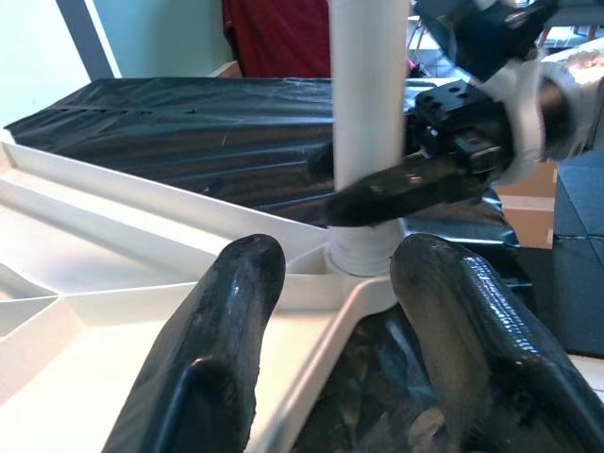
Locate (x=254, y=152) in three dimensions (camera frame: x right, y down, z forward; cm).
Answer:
(-5.4, -7.3, 37.7)

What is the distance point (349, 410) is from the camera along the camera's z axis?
0.171 meters

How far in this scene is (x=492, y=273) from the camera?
72mm

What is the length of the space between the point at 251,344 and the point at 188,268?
0.587 feet

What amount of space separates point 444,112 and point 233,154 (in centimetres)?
23.7

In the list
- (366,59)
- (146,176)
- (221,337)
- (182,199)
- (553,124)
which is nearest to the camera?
(221,337)

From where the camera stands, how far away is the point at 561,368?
57mm

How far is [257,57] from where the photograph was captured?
94.9 centimetres

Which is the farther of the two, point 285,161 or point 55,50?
point 55,50

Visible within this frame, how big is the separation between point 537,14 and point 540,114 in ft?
0.180

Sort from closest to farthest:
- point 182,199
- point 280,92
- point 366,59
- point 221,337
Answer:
point 221,337, point 366,59, point 182,199, point 280,92

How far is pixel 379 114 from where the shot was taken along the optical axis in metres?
0.175

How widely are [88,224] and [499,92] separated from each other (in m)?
0.274

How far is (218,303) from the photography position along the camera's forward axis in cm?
6.8

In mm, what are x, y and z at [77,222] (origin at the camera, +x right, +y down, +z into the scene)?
(-170, -3, 278)

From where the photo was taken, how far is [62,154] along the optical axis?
39.8 cm

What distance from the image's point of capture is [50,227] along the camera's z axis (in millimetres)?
281

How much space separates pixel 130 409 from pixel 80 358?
165mm

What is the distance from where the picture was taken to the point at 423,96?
0.203m

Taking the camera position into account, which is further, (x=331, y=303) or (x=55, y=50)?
(x=55, y=50)

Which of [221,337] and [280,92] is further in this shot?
[280,92]

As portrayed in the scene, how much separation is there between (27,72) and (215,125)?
0.335 m

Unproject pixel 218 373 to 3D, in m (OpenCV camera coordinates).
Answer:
(-0.014, 0.023, 0.059)
